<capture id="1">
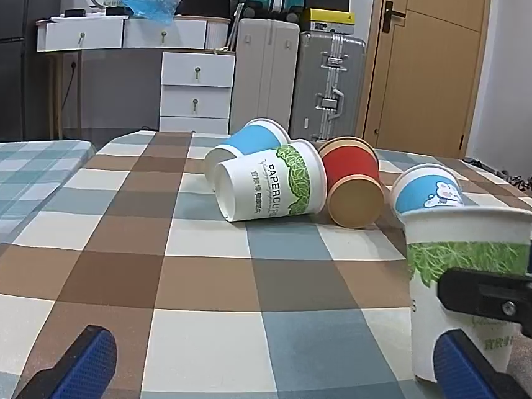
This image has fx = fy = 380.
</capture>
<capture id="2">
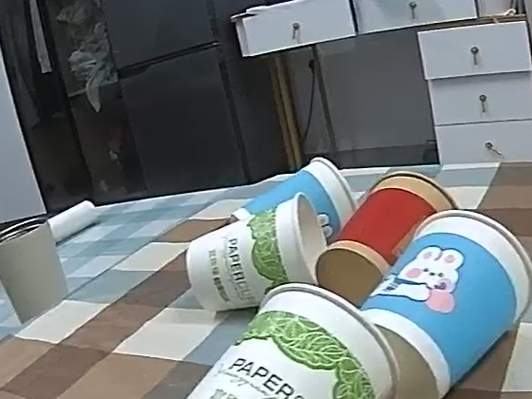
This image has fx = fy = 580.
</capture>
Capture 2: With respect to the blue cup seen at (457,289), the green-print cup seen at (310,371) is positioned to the left in the frame.
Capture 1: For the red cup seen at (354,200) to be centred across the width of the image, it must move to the left.
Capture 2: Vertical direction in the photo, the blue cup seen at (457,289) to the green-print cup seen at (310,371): down.
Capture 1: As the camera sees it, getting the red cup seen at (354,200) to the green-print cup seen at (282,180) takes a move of 0.074 m left, 0.017 m up and 0.025 m back.
